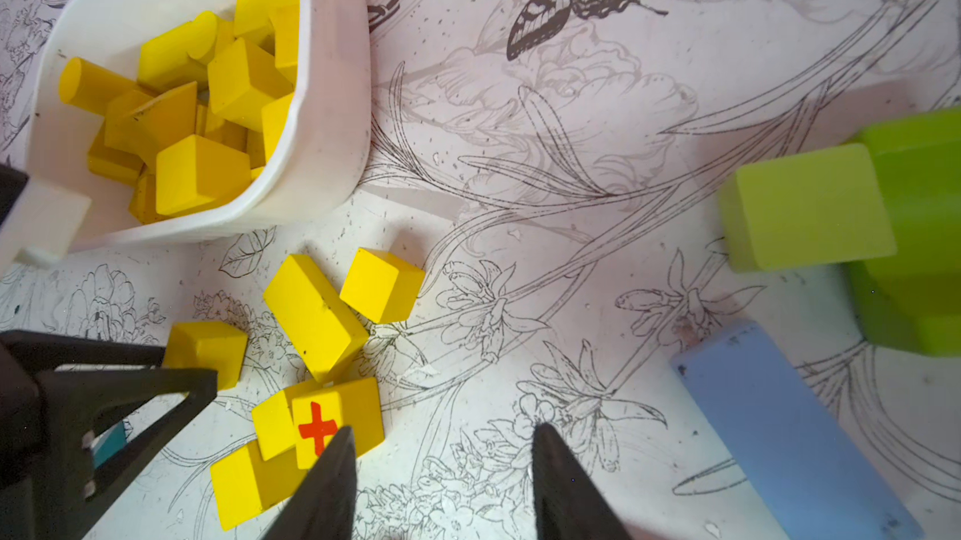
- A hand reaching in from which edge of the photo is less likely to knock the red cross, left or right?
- right
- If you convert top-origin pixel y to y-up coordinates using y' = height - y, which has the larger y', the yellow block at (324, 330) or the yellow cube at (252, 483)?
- the yellow block
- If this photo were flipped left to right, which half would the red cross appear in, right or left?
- right
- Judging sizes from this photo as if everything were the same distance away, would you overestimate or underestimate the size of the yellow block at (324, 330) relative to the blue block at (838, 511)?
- underestimate
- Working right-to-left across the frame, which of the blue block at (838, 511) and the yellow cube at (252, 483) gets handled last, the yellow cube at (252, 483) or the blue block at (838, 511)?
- the yellow cube
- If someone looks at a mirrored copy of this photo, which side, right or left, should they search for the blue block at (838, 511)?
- left
